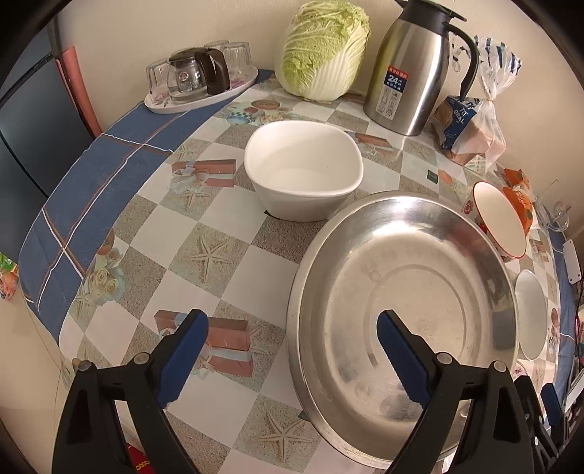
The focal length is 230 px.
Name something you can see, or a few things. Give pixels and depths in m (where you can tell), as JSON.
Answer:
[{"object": "cabbage", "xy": [325, 44]}, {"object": "large steel basin", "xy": [401, 276], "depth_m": 0.178}, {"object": "teapot", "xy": [200, 76], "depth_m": 0.312}, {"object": "steel thermos jug", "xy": [412, 65]}, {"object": "white square bowl", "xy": [303, 167], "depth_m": 0.263}]

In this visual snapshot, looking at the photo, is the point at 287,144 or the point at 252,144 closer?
the point at 252,144

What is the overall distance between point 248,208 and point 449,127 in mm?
369

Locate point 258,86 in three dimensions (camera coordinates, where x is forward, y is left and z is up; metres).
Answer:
(0.375, 0.068, 0.347)

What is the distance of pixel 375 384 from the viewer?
14.0cm

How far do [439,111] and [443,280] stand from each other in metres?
0.356

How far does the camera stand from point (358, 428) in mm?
115

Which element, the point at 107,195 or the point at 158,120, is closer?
the point at 107,195

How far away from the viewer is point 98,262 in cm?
19.8

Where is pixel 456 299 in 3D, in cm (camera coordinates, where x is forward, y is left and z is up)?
(17.1, -16.1, -4.8)

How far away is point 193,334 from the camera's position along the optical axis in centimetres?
9.1

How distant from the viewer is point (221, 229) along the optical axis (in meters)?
0.225

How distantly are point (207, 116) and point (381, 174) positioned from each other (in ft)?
0.992

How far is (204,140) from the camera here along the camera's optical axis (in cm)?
28.7

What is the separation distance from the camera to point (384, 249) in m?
0.184

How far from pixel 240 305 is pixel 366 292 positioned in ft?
0.356

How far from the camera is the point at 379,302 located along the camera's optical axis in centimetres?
16.7

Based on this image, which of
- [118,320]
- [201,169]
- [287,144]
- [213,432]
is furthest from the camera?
[201,169]
